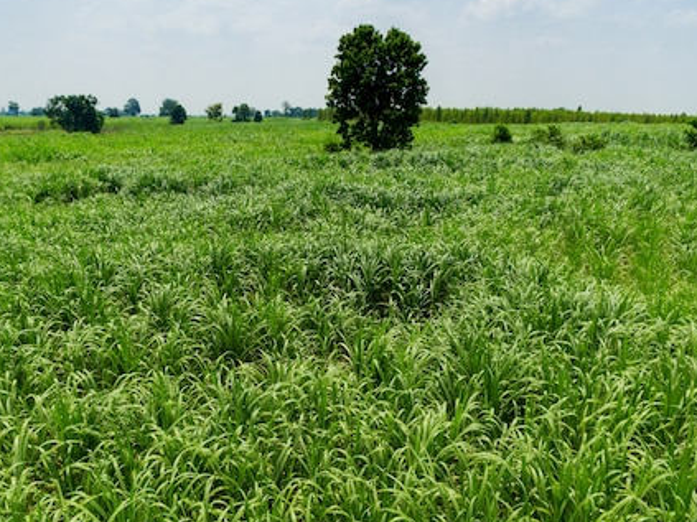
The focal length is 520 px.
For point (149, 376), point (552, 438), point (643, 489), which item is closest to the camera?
point (643, 489)

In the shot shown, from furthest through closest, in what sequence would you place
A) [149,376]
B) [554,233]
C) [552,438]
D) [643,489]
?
1. [554,233]
2. [149,376]
3. [552,438]
4. [643,489]

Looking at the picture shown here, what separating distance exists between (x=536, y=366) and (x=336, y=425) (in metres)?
1.57

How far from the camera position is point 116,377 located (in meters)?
4.29

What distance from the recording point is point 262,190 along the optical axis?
12.1m

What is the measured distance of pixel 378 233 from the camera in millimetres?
7974

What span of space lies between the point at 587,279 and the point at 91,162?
71.7ft

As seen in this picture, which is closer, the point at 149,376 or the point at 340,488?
the point at 340,488

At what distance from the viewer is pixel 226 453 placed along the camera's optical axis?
296 centimetres

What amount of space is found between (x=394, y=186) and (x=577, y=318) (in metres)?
7.06

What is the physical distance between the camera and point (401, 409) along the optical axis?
353 cm

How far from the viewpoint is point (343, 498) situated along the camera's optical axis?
2573 millimetres

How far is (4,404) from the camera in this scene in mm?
3681

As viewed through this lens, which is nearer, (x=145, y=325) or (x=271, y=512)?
(x=271, y=512)

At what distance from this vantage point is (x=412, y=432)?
3.14m

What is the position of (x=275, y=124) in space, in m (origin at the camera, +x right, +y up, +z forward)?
(-8.93, 16.56, 65.27)

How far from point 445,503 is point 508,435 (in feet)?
2.72

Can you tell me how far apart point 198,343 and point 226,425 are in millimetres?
1494

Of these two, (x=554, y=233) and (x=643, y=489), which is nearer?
(x=643, y=489)

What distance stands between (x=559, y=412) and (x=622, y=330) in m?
1.41

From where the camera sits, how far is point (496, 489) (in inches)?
101

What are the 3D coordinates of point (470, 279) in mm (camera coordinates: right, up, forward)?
(1385, -221, 5926)

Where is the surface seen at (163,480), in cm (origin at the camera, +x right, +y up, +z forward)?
(-105, -125, 282)
